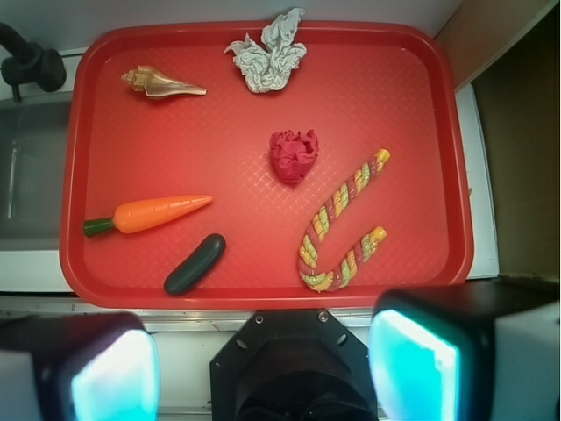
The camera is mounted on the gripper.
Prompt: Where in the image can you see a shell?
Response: 163,85

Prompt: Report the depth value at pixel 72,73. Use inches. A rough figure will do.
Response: 12 in

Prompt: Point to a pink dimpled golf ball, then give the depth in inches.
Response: I can't tell, because I don't see any pink dimpled golf ball.

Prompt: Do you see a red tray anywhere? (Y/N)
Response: Y

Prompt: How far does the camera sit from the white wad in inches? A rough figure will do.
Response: 12 in

